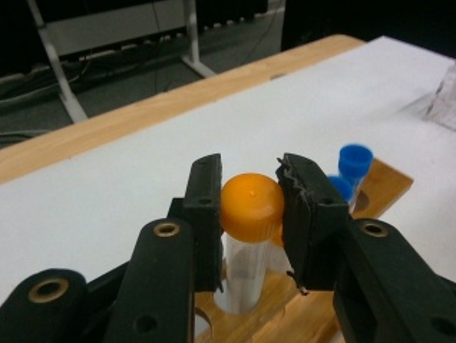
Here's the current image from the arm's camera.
For the blue cap at (x=356, y=158) to end up at the orange-capped tube at (x=250, y=195), does it shift right or left?
left
From the camera's viewpoint, does the blue cap at (x=356, y=158) sit closer or farther than the orange-capped tube at (x=250, y=195)?
farther
Is the blue cap at (x=356, y=158) too wide for fingers limited to a 1.4 in opening?
Nope
